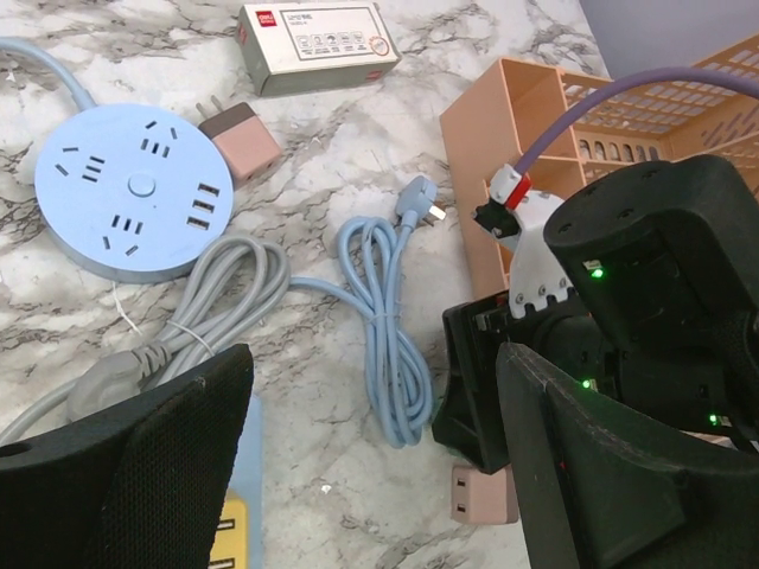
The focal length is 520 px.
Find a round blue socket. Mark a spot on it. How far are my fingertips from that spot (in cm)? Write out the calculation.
Where the fingertips would meet: pixel (374, 355), depth ≈ 14.9 cm
Round blue socket: pixel (134, 186), depth ≈ 30.6 cm
Ahead = object depth - fingertip depth = 30.6 - 14.9 = 15.7 cm
Right of the fingertips ≈ -15.1 cm
Down from the fingertips ≈ -8.1 cm
Distance = sqrt(ahead^2 + right^2 + down^2) = sqrt(15.7^2 + (-15.1)^2 + (-8.1)^2) = 23.2 cm
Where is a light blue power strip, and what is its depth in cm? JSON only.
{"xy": [246, 479], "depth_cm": 30.0}
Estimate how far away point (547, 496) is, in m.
0.104
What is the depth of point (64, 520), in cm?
6.4
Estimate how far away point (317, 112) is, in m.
0.412
